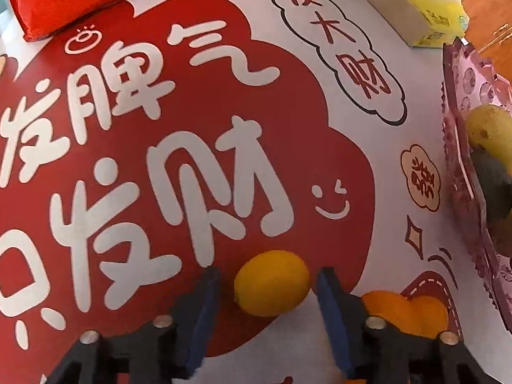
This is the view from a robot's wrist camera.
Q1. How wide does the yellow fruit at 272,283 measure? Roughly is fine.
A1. Maybe 34 millimetres.

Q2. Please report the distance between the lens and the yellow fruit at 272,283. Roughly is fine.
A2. It's about 108 millimetres away.

